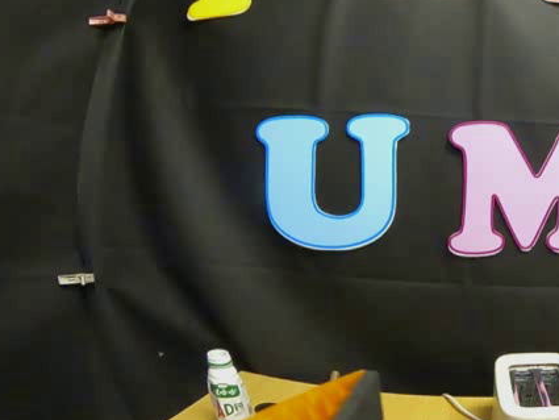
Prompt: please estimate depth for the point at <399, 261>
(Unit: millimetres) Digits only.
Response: 852

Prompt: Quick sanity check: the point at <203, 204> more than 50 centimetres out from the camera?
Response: Yep.

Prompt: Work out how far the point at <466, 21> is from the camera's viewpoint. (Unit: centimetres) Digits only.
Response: 74.2

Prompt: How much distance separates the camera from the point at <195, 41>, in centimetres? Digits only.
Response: 99.2

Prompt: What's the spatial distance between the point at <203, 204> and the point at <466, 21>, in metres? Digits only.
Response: 0.724

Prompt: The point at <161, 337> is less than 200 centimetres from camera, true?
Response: Yep.

